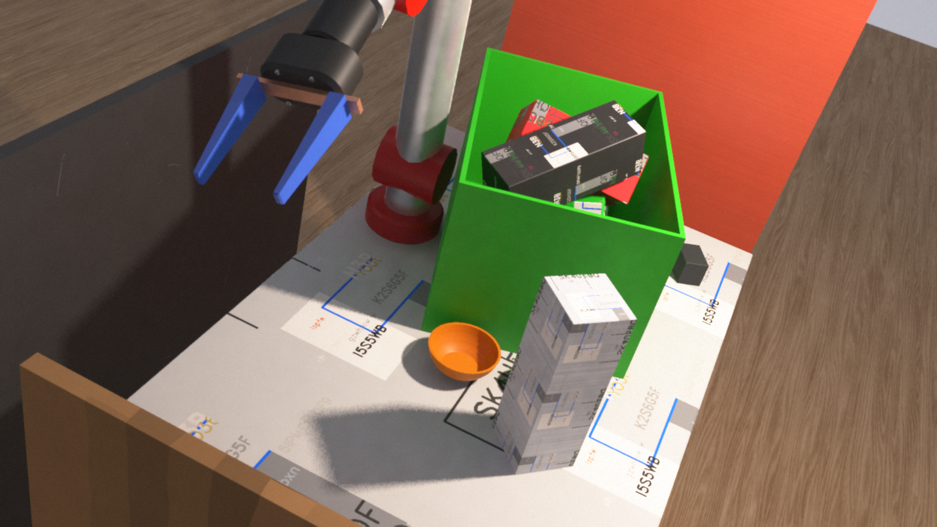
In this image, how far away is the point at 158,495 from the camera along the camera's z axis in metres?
0.810

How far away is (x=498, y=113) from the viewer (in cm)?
139.3

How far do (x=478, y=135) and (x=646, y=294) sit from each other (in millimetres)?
439

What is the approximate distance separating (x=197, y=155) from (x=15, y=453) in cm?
48.4

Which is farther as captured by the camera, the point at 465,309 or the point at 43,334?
the point at 43,334

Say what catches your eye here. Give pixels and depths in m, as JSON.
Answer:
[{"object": "block", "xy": [690, 266], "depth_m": 1.353}, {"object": "bowl", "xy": [463, 350], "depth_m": 1.141}]

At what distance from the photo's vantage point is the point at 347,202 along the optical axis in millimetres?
2674

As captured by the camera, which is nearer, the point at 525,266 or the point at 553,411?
the point at 553,411

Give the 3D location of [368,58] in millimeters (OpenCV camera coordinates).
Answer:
(-365, -747, 3437)

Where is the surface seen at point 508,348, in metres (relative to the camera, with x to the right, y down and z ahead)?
(0.049, 0.105, 1.164)

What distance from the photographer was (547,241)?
1.067 m

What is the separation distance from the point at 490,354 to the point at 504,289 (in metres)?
0.081

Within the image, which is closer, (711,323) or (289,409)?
(289,409)

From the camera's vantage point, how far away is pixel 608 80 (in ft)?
4.416

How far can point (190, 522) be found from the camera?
80.9 cm

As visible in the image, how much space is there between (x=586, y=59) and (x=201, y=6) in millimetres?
2219

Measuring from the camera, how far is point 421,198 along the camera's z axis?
1268 millimetres

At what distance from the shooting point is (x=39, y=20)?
3112mm
